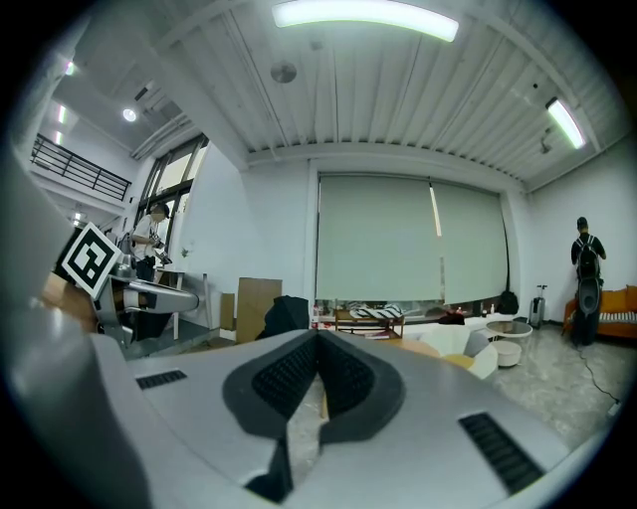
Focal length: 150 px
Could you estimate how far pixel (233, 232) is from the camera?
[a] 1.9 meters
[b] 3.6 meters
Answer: a
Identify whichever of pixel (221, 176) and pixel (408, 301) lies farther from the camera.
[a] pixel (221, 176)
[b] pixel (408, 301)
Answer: a
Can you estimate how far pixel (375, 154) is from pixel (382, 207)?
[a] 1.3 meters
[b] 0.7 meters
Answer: b
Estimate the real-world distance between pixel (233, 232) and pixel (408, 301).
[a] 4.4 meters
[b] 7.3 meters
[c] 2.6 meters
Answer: c
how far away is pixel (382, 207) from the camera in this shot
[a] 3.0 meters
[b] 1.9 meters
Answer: b
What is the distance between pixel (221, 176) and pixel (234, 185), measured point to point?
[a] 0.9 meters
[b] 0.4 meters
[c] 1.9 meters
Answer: b
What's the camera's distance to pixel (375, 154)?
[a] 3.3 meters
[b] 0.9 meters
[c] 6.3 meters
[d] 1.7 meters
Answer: d
